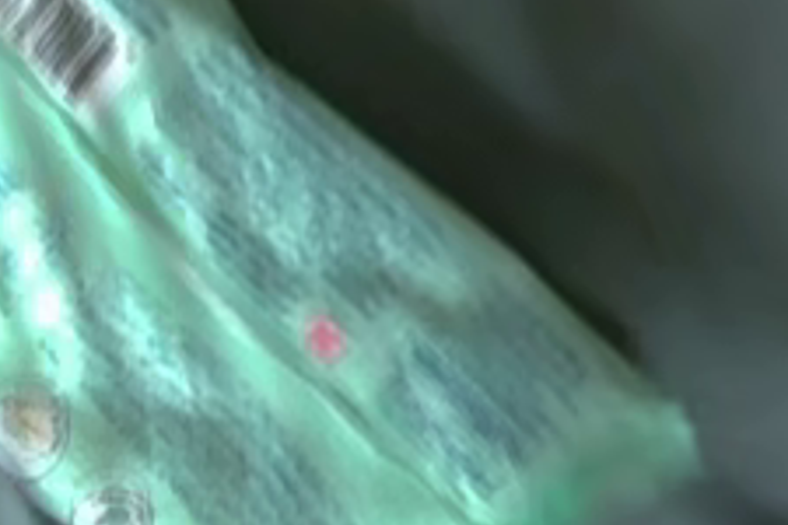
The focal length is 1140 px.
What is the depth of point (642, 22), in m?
0.163
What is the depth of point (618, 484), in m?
0.159
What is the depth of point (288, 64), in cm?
17.1
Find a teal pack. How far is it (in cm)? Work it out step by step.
Pixel: (236, 344)
Endpoints: (16, 477), (356, 130)
Apparent span = √((356 - 16)² + (477 - 130)²) = 486 px
Real span ≈ 7.2 cm
Distance from the camera = focal length · real span / apparent span = 1140 · 7.2 / 486 = 16.9 cm
